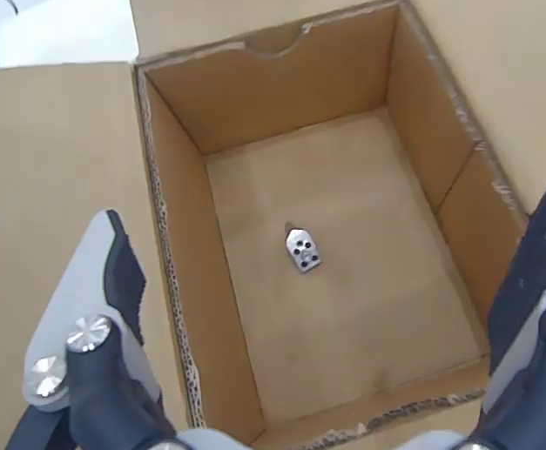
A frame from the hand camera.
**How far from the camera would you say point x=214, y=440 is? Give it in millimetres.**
66 millimetres

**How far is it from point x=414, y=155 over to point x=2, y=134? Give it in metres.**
0.347 metres

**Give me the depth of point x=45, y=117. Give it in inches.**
12.1 inches

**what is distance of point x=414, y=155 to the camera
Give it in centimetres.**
41.9 centimetres

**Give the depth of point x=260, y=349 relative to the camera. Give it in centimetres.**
40.3 centimetres

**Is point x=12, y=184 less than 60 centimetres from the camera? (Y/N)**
Y

